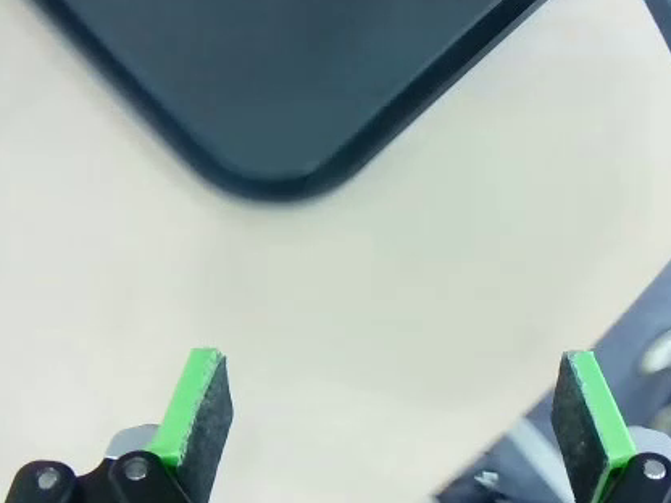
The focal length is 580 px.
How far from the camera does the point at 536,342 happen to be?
403 mm

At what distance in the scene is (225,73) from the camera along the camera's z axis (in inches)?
11.24

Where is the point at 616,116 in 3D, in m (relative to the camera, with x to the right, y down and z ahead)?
(0.192, -0.092, 0.360)

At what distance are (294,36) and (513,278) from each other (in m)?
0.212

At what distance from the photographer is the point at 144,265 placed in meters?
0.311

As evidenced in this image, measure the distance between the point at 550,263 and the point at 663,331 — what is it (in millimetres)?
1620

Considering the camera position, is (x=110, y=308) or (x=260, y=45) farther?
(x=110, y=308)

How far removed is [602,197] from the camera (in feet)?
1.236

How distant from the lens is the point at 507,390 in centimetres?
41.0

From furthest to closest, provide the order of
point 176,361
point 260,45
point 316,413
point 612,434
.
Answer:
point 316,413 → point 176,361 → point 260,45 → point 612,434

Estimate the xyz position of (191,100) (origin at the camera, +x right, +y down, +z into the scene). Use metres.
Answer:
(-0.075, -0.076, 0.286)

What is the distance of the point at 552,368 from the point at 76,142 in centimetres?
35.9

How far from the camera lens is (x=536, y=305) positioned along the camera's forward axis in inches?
15.38

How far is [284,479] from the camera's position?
382mm

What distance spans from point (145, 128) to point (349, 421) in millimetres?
226

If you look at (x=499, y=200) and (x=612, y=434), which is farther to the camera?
(x=499, y=200)

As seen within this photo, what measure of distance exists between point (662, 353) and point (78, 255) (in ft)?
6.024

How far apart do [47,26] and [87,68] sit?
0.105 feet

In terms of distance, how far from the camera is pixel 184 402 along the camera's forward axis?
11.4cm

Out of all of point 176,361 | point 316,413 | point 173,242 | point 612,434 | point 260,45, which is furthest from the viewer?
point 316,413

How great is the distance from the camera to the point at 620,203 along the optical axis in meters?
0.383

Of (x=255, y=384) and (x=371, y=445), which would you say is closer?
(x=255, y=384)

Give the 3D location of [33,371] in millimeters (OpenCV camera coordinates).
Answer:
(-181, 72, 311)
